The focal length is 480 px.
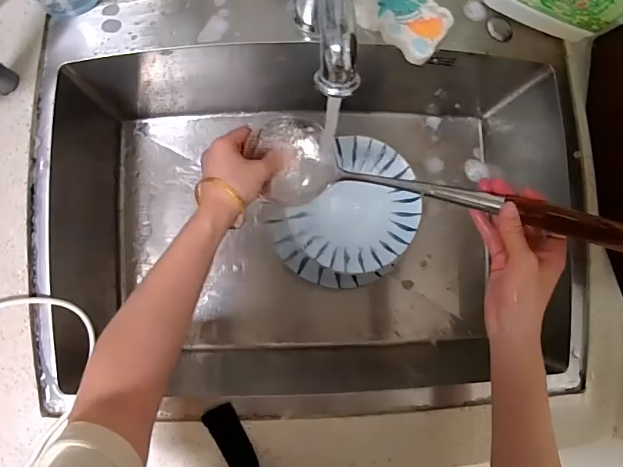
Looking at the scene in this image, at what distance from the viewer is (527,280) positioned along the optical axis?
34.9cm

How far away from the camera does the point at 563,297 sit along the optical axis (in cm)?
48.4

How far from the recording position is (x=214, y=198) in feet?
1.406

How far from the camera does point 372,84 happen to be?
83.5 centimetres

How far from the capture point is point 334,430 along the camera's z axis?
0.435 m

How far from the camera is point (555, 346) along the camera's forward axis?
18.80 inches

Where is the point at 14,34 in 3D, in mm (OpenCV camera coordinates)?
(-345, -246, 448)

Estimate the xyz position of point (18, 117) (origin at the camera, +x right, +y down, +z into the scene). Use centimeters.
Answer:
(-31.7, -13.5, 44.0)

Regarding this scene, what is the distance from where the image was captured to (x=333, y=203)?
2.047 feet

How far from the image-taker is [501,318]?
36.4cm

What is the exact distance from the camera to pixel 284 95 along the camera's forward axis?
2.294ft
